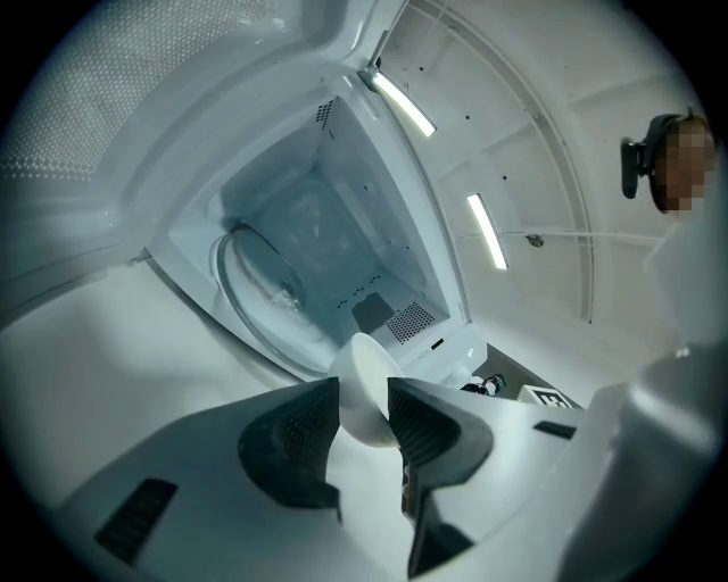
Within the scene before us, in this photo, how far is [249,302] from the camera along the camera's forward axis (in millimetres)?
144

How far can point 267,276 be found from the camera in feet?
0.744

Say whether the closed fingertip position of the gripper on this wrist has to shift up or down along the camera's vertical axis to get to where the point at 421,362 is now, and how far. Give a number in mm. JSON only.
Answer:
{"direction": "down", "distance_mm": 53}

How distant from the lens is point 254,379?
151 millimetres

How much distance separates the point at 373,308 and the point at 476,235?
3.810 meters

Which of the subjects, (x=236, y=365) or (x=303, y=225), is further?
(x=303, y=225)

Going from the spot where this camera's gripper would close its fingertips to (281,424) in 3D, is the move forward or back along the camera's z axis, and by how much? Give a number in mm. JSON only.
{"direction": "back", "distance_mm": 62}

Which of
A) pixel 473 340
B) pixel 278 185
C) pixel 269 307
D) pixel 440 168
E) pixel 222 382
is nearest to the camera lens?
pixel 222 382

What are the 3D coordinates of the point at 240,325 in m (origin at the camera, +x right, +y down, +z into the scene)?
(-0.113, 0.031, 0.139)

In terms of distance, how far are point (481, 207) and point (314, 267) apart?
2.603 meters

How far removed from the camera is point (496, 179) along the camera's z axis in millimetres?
2076

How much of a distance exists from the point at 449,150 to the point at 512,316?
3.295 m

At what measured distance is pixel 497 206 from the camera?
242.0 centimetres

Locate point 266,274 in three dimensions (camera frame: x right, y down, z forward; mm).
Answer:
(-136, -26, 227)

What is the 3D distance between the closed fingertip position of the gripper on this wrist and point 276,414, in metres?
0.070

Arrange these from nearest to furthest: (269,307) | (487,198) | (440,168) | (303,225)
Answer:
(269,307)
(303,225)
(487,198)
(440,168)

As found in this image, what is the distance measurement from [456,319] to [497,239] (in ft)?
8.986

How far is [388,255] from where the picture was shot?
0.362 m

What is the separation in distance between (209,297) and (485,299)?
13.718ft

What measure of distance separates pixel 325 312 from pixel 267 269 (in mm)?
167

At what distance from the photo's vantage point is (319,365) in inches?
7.24

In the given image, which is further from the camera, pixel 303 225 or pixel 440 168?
pixel 440 168

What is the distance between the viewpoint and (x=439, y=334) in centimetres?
23.5

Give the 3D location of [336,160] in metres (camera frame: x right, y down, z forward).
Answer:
(-0.036, -0.188, 0.209)

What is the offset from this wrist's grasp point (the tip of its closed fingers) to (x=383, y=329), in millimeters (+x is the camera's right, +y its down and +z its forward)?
(30, 9, 176)

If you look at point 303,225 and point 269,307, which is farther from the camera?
point 303,225

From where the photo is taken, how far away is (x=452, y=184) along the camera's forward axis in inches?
117.79
